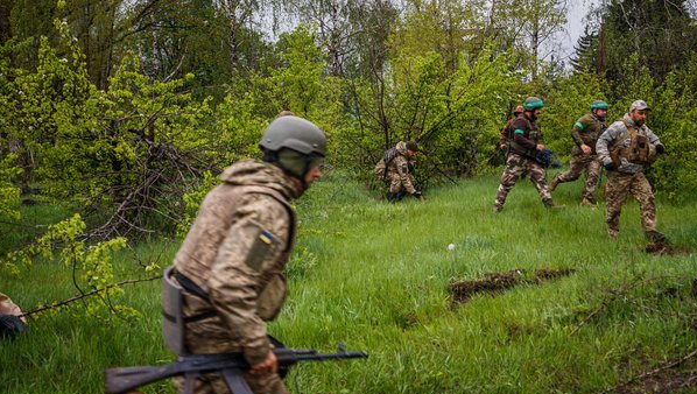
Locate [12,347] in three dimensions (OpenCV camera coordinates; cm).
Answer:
(-292, 131, 485)

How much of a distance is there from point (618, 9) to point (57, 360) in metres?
32.5

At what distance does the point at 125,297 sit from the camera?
19.9 feet

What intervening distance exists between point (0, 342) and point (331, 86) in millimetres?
12712

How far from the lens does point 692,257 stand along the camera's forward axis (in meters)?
6.53

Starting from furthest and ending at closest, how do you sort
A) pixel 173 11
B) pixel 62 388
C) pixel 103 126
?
pixel 173 11, pixel 103 126, pixel 62 388

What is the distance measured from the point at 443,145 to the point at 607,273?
933 cm

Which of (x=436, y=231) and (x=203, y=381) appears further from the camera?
(x=436, y=231)

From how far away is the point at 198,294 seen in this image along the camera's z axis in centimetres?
266

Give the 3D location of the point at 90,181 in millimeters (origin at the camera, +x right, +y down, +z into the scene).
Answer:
(-3926, -242, 8435)

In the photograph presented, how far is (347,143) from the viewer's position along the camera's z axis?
1553 cm

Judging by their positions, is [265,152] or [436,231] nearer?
[265,152]

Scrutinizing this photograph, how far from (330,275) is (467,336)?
242 cm

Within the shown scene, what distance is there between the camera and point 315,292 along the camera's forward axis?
20.5ft

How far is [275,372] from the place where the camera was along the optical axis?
272 centimetres

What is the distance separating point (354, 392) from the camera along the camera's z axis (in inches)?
164

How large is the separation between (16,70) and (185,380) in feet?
23.0

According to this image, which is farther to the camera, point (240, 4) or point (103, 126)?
point (240, 4)

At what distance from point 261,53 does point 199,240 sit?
1196 inches

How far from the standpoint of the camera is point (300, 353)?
295 centimetres

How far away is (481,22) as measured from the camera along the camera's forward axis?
23779 millimetres

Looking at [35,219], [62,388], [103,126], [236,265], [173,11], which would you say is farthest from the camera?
[173,11]

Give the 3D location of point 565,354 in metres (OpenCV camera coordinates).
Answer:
(1.73, 1.25, 4.51)
